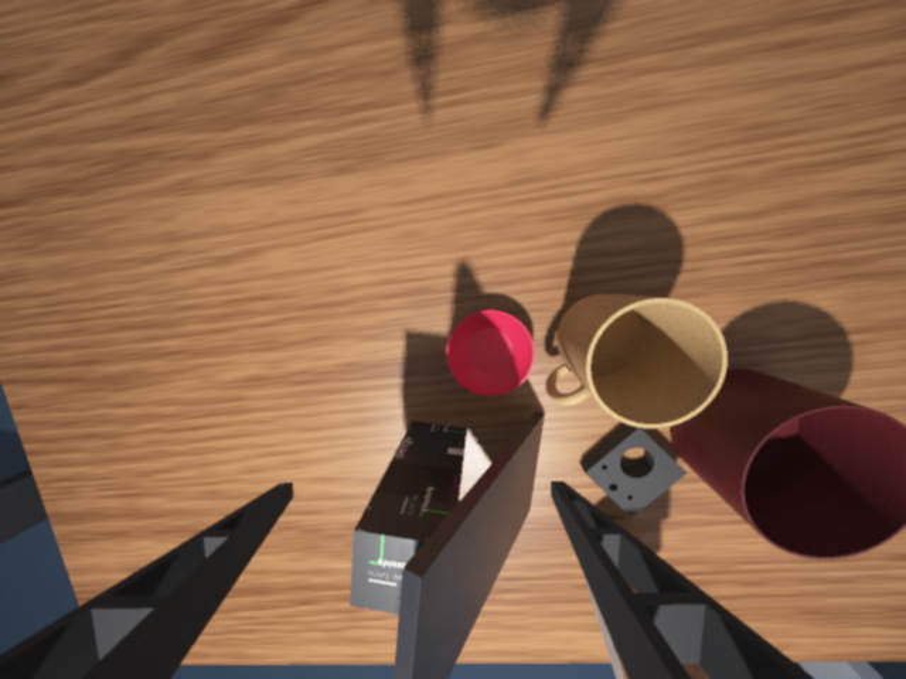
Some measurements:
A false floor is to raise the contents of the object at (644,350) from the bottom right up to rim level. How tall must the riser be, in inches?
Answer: 4.9 in
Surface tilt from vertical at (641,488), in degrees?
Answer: 90 degrees
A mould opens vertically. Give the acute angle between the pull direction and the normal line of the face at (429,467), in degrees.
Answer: 90 degrees
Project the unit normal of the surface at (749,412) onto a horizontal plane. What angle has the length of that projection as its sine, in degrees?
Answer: 89 degrees
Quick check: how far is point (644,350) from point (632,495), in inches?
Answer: 6.3 in
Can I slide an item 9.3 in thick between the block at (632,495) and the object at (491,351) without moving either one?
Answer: no
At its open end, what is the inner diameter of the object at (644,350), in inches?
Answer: 3.6 in
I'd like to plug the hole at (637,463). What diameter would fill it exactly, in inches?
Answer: 1.4 in
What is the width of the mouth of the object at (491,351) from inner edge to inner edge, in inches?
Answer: 3.5 in
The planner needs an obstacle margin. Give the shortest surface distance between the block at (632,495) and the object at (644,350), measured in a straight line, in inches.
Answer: 2.1 in
